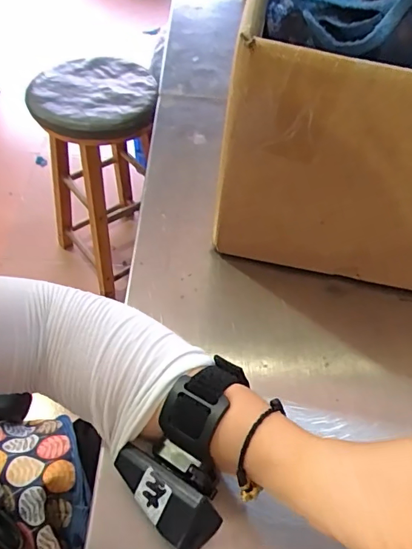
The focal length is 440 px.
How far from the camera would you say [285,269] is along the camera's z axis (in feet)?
1.390

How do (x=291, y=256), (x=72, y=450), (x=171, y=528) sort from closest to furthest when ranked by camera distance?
(x=171, y=528) → (x=291, y=256) → (x=72, y=450)

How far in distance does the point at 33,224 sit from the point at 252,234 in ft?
4.344

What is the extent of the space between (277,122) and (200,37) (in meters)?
0.448

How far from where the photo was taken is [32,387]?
319mm

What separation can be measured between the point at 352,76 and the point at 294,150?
6.2 centimetres

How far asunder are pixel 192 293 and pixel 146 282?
4.4 cm

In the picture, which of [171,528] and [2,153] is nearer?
[171,528]

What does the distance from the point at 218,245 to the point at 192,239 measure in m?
0.032

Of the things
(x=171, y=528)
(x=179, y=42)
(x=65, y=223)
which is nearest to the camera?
(x=171, y=528)

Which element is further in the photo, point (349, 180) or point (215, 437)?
point (349, 180)

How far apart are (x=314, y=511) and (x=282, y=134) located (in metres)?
0.227

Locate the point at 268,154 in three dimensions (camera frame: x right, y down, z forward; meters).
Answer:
(0.045, -0.086, 0.319)

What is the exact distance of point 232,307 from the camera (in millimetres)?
402

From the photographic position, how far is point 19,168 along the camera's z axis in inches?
65.38

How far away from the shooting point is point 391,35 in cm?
30.2

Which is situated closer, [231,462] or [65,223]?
[231,462]

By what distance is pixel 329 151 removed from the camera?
1.000ft

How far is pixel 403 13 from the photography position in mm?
303

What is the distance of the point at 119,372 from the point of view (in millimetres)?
279

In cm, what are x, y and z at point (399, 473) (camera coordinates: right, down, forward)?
(8.7, 9.0, 19.9)

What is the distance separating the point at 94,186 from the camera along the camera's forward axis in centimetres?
108.6

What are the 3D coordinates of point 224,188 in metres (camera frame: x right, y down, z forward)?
(0.015, -0.070, 0.358)
